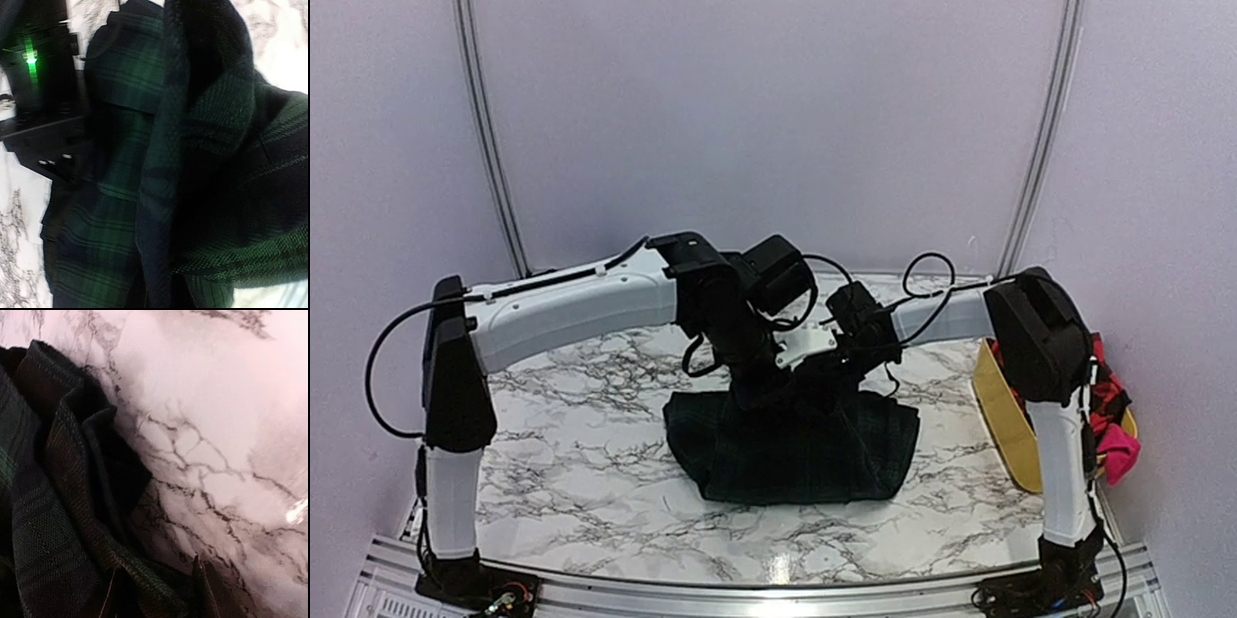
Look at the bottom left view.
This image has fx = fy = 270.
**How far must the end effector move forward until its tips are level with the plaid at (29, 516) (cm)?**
roughly 2.3 cm

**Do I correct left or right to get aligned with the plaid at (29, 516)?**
left

